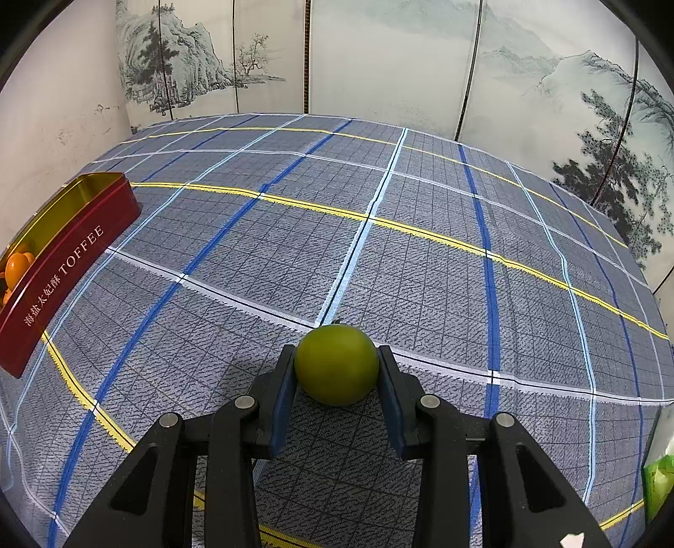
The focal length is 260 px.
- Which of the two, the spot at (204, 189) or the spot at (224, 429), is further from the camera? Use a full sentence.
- In terms of distance to the camera, between the spot at (204, 189) and the spot at (224, 429) the larger belongs to the spot at (204, 189).
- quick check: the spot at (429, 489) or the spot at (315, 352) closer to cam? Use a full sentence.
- Of the two, the spot at (429, 489) and the spot at (315, 352), the one nearest the camera is the spot at (429, 489).
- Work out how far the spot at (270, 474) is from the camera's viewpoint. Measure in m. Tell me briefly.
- The spot at (270, 474) is at a depth of 0.090 m.
